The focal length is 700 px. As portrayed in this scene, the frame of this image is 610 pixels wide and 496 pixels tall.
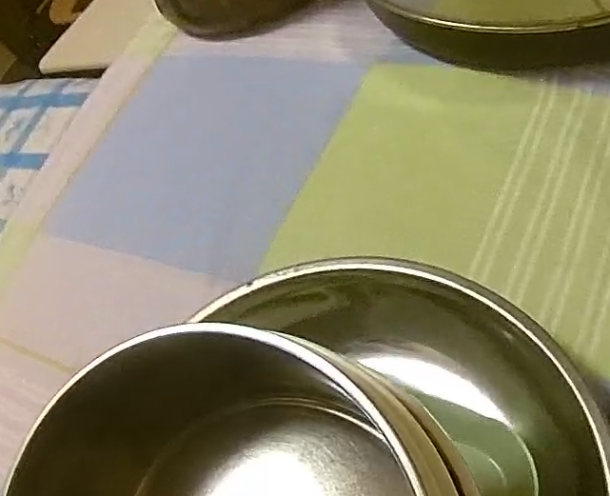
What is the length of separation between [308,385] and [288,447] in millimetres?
19

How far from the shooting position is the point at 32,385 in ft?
1.214

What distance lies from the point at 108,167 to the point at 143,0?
0.975 meters

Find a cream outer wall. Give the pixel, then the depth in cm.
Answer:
(458, 487), 12.3 cm

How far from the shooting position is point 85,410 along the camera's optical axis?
0.158 m

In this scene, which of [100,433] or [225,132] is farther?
[225,132]

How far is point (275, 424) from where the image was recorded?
169 mm

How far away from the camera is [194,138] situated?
1.390ft

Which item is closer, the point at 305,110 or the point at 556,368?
the point at 556,368

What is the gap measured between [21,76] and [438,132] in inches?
74.64

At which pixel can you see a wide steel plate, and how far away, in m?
(525, 380), 0.239 m

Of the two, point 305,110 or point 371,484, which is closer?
point 371,484

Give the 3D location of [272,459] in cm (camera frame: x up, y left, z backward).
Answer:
(-5.1, 0.9, -16.8)

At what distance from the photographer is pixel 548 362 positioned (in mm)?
235

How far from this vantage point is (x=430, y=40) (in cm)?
37.3

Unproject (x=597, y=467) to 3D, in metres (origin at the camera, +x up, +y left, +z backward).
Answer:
(-0.071, -0.094, -0.209)

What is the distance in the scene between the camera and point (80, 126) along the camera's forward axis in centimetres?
48.6

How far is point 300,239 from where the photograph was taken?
34.9 cm

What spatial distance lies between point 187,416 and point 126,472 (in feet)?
0.071
